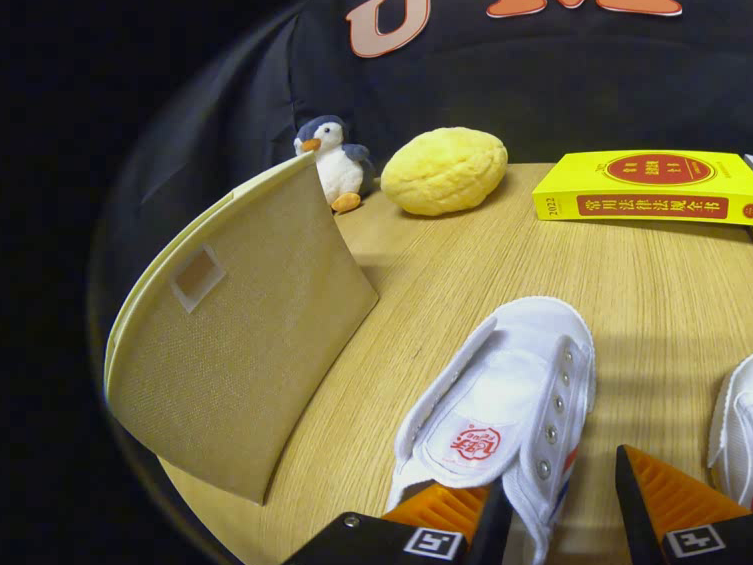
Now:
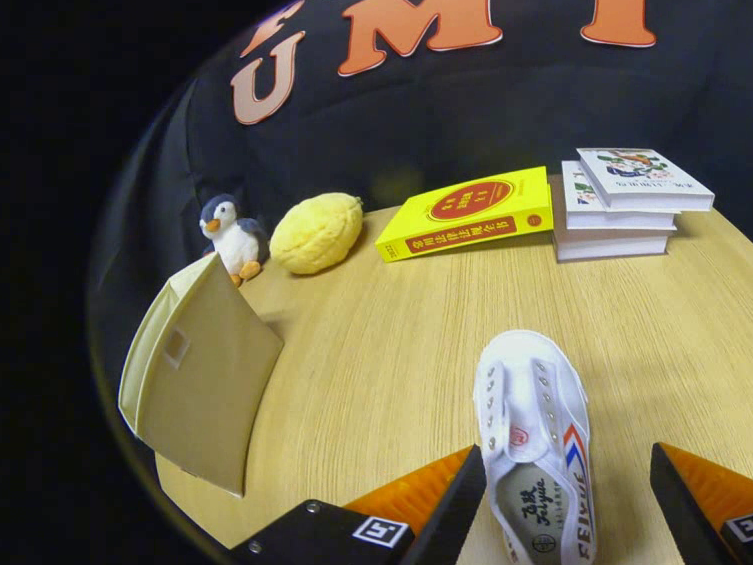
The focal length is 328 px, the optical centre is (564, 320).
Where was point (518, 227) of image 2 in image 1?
[729, 214]
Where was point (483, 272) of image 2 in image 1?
[680, 259]
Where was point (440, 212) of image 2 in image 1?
[622, 174]
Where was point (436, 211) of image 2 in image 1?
[616, 172]
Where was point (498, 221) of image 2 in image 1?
[708, 200]
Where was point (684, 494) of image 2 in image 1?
on the gripper
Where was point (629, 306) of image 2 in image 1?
out of view
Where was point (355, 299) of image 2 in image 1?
[495, 258]
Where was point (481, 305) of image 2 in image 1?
[688, 301]
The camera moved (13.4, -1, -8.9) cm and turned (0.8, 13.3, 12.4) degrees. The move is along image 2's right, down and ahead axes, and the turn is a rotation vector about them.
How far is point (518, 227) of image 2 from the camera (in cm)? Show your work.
Same point in image 1: (729, 214)
Lens distortion: too large to triangulate
Estimated depth ≈ 42.6 cm
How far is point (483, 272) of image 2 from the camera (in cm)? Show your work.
Same point in image 1: (680, 259)
Lens distortion: too large to triangulate
Estimated depth ≈ 42.3 cm
